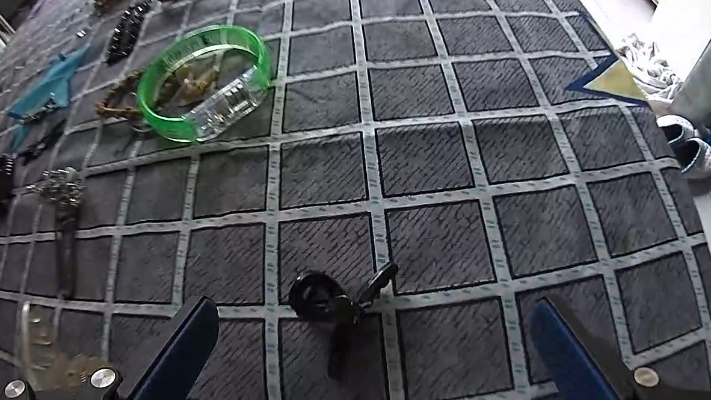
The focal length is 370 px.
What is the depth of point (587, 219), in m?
0.130
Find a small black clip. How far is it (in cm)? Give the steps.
Location: (317, 297)
Edges: (292, 282), (359, 318)
Size in the image = sqrt((359 - 292)**2 + (318 - 282)**2) = 76 px
Physical size ~ 2.4 cm
Depth = focal length * physical size / size in the image = 370 * 2.4 / 76 = 11.7 cm
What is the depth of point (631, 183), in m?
0.133
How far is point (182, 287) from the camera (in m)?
0.136
